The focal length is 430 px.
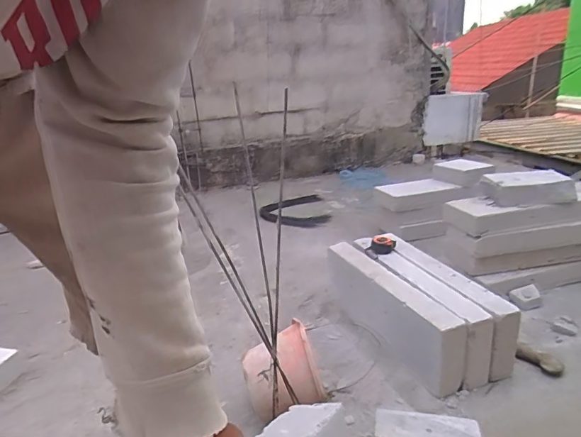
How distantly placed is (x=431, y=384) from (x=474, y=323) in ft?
0.602

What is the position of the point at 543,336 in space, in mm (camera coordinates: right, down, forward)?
(792, 370, 1356)

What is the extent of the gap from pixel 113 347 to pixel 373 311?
3.380ft

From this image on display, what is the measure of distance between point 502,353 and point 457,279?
0.759ft

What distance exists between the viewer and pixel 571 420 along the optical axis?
1.032 m

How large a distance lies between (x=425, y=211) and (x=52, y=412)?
4.761 feet

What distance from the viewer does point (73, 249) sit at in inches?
13.47

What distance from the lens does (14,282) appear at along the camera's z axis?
1.806 m

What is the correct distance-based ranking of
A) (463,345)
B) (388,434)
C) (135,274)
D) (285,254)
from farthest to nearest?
(285,254) → (463,345) → (388,434) → (135,274)

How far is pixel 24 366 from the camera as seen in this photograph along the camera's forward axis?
128.5cm

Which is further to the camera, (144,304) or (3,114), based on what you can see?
(3,114)

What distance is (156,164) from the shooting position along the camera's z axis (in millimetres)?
348

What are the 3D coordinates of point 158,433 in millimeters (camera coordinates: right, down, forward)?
(-103, 168, 338)

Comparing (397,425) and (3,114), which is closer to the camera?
(3,114)

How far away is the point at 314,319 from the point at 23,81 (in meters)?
1.174

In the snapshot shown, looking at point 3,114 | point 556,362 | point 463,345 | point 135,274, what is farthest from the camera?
point 556,362

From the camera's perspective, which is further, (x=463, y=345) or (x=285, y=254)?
(x=285, y=254)

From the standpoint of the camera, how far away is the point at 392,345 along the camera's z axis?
1.215 m

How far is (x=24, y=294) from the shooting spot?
1790 mm

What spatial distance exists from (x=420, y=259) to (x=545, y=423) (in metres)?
0.540

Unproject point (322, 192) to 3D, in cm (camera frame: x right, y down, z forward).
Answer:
(20.2, -16.2, 271.3)

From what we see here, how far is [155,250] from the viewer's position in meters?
0.345

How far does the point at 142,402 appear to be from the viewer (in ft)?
1.125
